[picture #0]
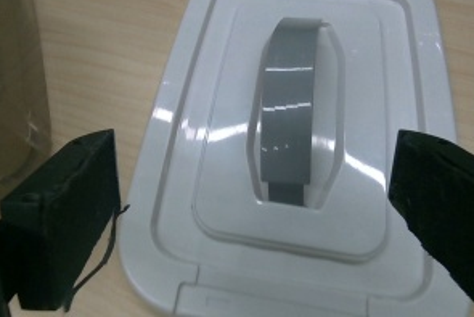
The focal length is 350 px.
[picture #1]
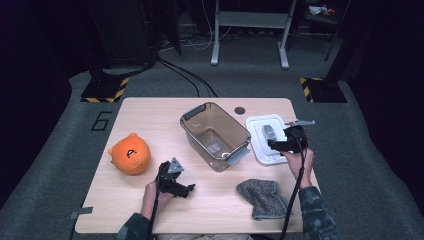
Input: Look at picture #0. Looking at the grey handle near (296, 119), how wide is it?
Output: 2.5 cm
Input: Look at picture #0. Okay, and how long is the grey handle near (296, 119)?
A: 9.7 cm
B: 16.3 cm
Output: A
